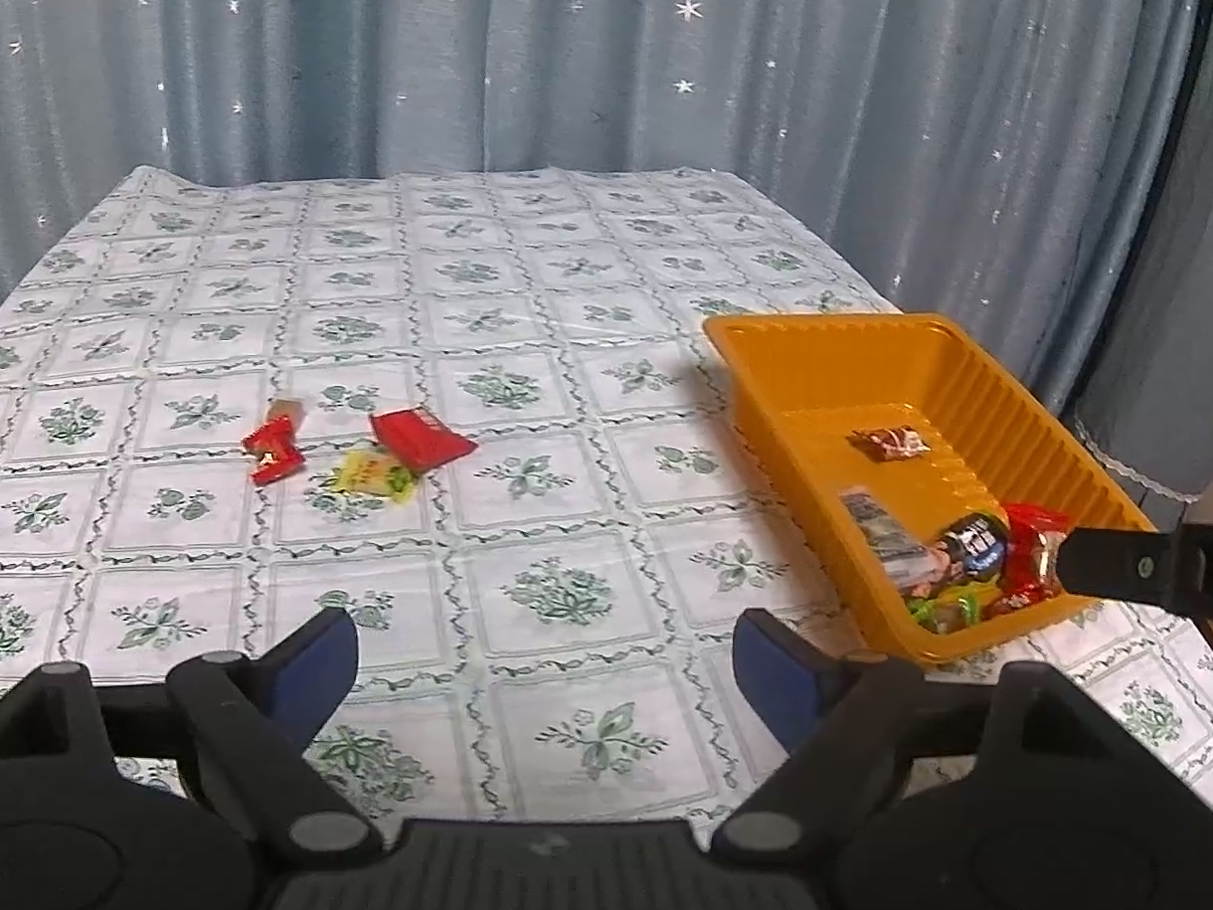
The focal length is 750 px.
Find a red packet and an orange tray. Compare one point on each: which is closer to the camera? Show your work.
Red packet: pixel (425, 445), depth ≈ 42.1 cm
Orange tray: pixel (811, 382), depth ≈ 50.0 cm
Comparison: 42.1 < 50.0
Closer to the camera: red packet
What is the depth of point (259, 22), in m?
0.73
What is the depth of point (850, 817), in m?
0.06
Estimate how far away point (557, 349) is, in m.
0.55
